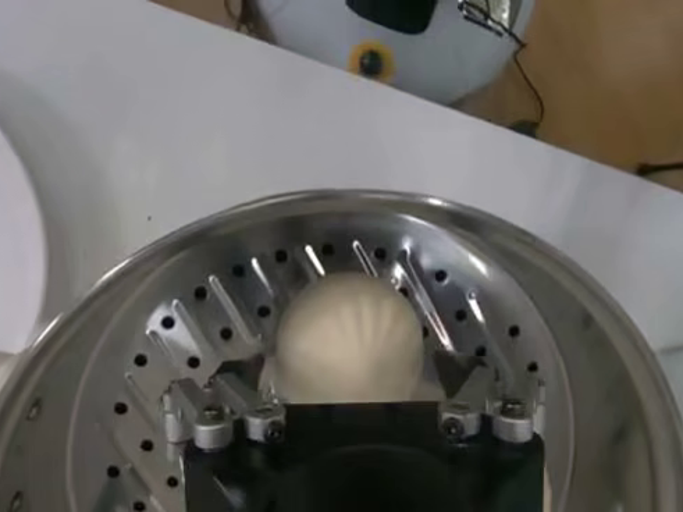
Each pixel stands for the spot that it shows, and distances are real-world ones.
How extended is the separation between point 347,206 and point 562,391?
0.170 metres

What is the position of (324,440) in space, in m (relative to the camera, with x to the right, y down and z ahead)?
(-0.005, 0.059, 0.146)

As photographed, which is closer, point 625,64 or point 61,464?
point 61,464

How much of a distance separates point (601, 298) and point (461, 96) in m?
0.829

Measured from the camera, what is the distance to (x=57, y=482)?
0.709 ft

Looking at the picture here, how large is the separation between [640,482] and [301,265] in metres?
0.190

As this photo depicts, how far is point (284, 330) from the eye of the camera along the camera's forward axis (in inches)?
9.56

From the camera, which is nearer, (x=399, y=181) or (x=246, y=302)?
(x=246, y=302)

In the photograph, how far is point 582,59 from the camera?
1185 millimetres

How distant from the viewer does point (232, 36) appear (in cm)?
36.4

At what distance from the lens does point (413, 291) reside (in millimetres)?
248

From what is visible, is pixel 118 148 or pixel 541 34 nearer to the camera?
pixel 118 148

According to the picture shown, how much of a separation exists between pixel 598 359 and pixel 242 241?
0.181 metres

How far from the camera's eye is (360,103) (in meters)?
0.383

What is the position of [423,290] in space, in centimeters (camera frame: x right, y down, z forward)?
(4.4, 1.9, 24.9)

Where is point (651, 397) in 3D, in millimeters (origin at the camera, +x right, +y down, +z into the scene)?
(132, 60, 193)

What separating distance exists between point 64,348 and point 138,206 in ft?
0.698

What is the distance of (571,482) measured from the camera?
0.255 metres

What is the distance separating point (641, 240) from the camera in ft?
1.404

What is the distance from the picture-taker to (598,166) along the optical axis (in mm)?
414

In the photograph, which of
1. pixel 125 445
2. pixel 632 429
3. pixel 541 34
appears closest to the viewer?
pixel 632 429

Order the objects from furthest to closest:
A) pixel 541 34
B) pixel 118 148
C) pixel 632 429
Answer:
1. pixel 541 34
2. pixel 118 148
3. pixel 632 429

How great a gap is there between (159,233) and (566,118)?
1.159m
